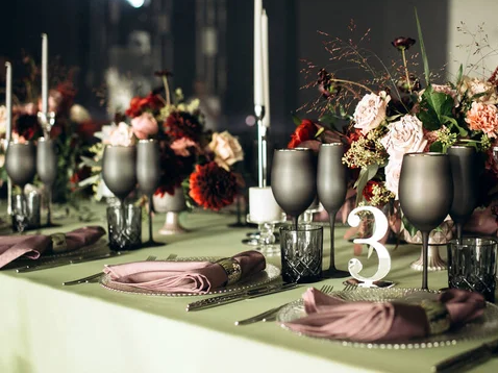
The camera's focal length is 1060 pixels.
Q1. Which is further into the scene, the floral arrangement on table near (407, 120) or the folded napkin near (386, 317)?
A1. floral arrangement on table

Q2. Roughly how long would you say the folded napkin near (386, 317) is (m)? Just the number.
A2. 0.26

